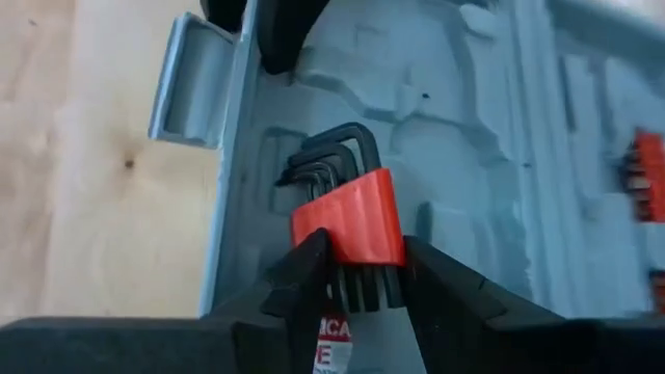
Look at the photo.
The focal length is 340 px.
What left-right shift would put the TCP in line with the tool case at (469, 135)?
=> 5.3 cm right, roughly.
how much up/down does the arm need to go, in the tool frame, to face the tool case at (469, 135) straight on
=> Nudge it 2.6 cm up.
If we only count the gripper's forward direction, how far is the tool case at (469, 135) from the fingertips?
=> The tool case at (469, 135) is 6.1 cm ahead.
